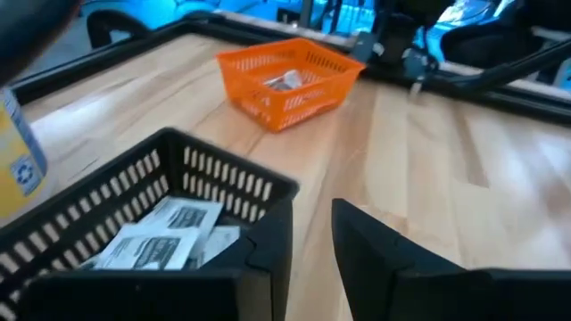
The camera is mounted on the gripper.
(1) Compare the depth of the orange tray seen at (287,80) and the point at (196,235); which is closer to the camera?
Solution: point at (196,235)
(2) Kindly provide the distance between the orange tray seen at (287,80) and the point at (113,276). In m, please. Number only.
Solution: 0.367
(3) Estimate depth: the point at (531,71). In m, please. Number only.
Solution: 0.407
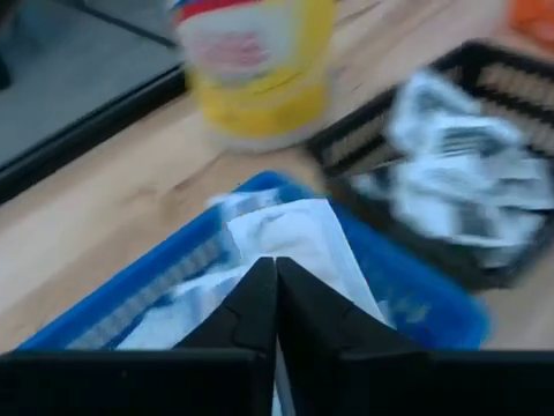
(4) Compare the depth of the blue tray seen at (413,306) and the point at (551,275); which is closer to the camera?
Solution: blue tray seen at (413,306)
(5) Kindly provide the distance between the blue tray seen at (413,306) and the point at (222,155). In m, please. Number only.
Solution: 0.188
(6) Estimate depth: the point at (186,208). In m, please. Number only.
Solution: 0.267
